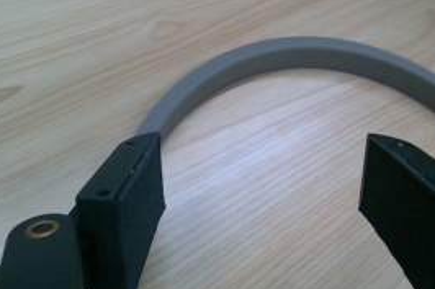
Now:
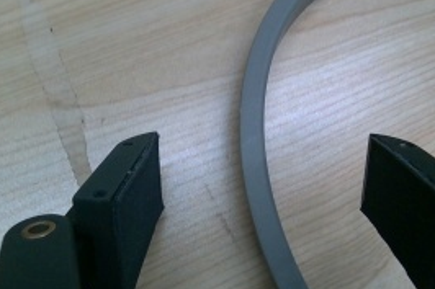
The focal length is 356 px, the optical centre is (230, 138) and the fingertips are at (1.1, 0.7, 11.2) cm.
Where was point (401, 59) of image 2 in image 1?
[272, 164]
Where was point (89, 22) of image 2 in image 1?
out of view
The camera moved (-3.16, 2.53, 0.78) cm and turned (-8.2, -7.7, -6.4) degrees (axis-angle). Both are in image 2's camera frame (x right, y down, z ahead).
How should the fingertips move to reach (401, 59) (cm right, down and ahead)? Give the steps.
Match in image 1: (272, 164)
Lens distortion: small
Without the rotation = (272, 164) rotated by (8.2, 7.7, 6.4) degrees = (321, 120)
Parallax in x = 321 − 401 = -80 px
Pixels from centre = 321 − 230 = 91 px
Depth = (focal length × move right − pixels from centre × move ahead) / parallax = (356 × (-3.16) − 91 × 0.78) / (-80) = (-1124.96 − 70.98) / (-80) = -1195.94 / (-80) = 14.9 cm
Right of the camera = (x − centre x) × depth / focal length = (401 − 230) × 14.9 / 356 = 7.2 cm
Down from the camera = (y − centre y) × depth / focal length = (59 − 138) × 14.9 / 356 = -3.3 cm
Offset = (right, down, depth) − fingertips = (7.2, -3.3, 14.9) − (1.1, 0.7, 11.2) = (6.1, -4.0, 3.7) cm
Is that point where the fingertips would close? no
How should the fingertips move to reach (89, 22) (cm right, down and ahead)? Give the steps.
Match in image 1: out of view, so can't triangulate
Estimated depth ≈ 13.1 cm
Right of the camera = (x − centre x) × depth / focal length = (89 − 230) × 13.1 / 356 = -5.2 cm
Down from the camera = (y − centre y) × depth / focal length = (22 − 138) × 13.1 / 356 = -4.3 cm
Offset = (right, down, depth) − fingertips = (-5.2, -4.3, 13.1) − (1.1, 0.7, 11.2) = (-6.3, -5.0, 1.9) cm
Is that point where the fingertips would close? no
